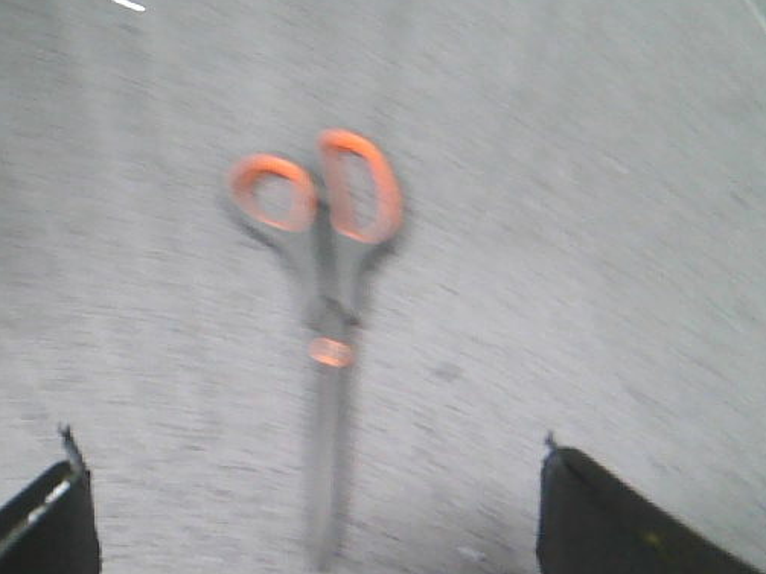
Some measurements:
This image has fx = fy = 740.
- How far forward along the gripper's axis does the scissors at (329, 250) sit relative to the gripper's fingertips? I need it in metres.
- around 0.202 metres
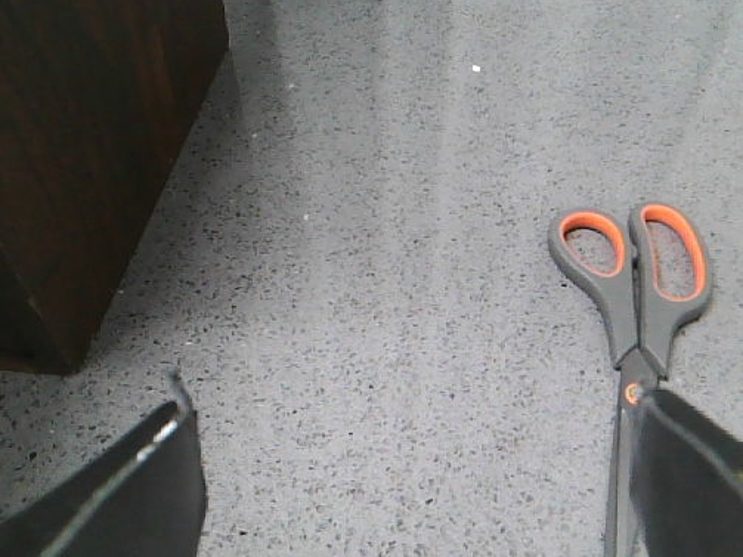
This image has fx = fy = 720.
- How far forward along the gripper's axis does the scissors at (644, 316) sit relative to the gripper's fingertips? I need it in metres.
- around 0.198 metres
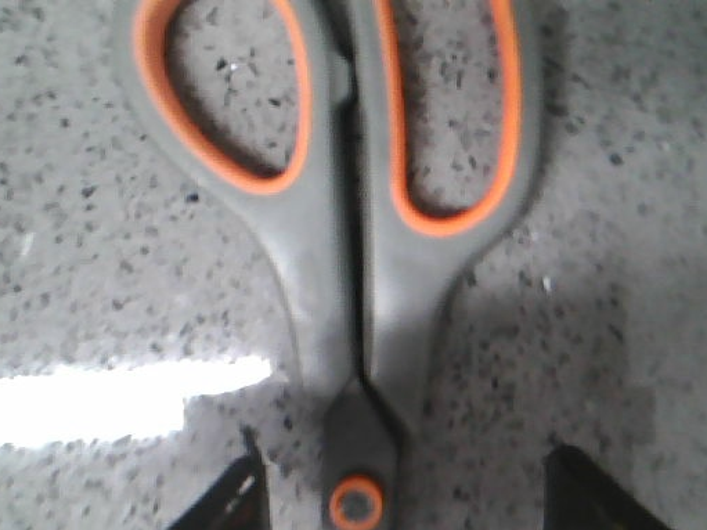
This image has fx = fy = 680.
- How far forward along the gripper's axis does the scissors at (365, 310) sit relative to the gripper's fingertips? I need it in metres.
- around 0.025 metres
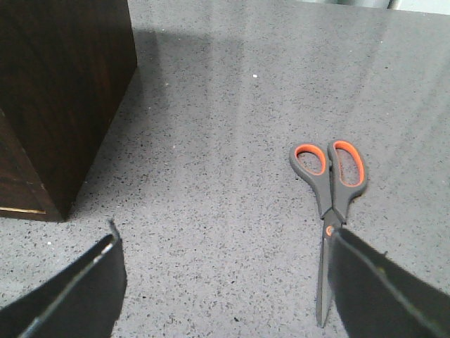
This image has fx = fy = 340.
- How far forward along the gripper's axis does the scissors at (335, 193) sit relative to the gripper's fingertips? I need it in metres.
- around 0.199 metres
